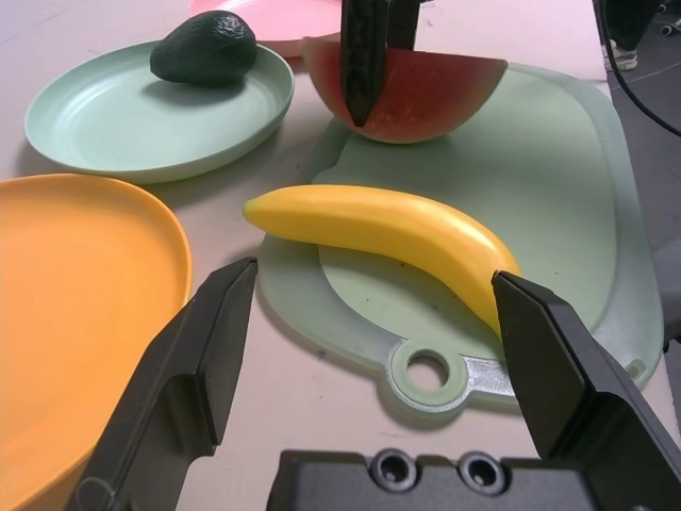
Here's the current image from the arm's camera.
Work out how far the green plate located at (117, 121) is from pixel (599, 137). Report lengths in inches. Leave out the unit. 15
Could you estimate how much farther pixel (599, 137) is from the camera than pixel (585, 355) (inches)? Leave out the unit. 9
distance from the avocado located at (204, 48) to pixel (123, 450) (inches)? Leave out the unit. 14
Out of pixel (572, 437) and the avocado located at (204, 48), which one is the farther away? avocado located at (204, 48)
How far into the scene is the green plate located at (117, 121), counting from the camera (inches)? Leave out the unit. 13
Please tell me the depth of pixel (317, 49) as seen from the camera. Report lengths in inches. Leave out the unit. 11
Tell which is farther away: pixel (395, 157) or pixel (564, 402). pixel (395, 157)
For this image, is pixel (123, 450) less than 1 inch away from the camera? No.
